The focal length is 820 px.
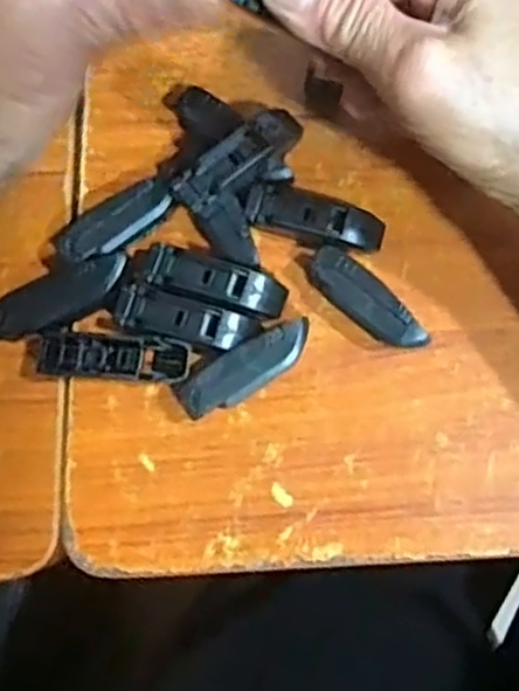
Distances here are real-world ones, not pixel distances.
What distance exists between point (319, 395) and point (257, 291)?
47mm

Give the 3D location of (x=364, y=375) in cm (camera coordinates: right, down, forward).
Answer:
(4.2, 1.1, 32.4)

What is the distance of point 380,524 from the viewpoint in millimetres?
317

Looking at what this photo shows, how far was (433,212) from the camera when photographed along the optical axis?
1.073 feet

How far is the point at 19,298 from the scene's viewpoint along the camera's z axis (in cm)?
32.5

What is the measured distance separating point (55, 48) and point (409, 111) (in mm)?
112

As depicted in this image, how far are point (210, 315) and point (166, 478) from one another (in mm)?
64

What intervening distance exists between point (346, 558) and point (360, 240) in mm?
121

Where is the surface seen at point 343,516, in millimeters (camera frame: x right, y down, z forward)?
(33, 63, 319)

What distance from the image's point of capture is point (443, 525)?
0.316m

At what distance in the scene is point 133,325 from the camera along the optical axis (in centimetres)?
31.8

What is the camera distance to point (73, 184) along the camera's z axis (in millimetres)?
346

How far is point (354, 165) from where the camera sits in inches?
13.14

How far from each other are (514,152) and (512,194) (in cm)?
1.6

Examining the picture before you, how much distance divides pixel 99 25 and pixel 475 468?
209 millimetres

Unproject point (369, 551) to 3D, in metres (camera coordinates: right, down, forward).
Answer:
(0.043, 0.076, 0.316)

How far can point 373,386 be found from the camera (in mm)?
323

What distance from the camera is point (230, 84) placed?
34.5cm
